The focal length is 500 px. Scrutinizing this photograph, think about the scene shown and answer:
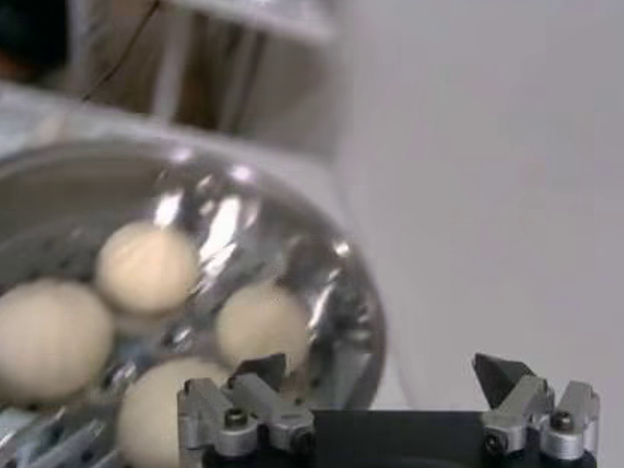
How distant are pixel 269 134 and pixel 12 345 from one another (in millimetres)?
1197

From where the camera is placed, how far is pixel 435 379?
59.5cm

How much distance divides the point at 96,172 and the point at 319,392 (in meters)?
0.25

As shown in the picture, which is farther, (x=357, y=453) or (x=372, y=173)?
(x=372, y=173)

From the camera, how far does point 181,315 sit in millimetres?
417

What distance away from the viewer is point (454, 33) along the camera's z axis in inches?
26.43

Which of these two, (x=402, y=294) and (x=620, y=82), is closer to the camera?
(x=620, y=82)

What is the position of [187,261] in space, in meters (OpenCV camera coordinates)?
(-0.102, 0.023, 0.422)

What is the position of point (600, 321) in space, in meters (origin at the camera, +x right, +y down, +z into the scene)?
(0.242, 0.073, 0.394)

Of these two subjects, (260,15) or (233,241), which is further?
(260,15)

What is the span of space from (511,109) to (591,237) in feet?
0.62

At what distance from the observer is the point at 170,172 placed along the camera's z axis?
0.46 metres

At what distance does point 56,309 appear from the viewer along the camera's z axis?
0.34m

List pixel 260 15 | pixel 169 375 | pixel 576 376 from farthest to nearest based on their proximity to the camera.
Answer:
pixel 260 15, pixel 576 376, pixel 169 375

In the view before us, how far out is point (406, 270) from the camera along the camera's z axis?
0.70 meters

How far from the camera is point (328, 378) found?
0.39 meters

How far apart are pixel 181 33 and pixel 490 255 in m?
0.86

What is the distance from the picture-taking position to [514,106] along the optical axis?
53.6 centimetres

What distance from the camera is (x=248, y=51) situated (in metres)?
1.60

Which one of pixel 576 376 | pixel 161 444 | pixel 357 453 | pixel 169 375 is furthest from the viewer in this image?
pixel 576 376

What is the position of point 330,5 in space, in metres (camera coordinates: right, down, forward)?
(0.045, -0.529, 1.174)

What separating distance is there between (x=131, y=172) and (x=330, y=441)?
0.35 meters

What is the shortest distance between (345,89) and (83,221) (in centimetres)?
69.3
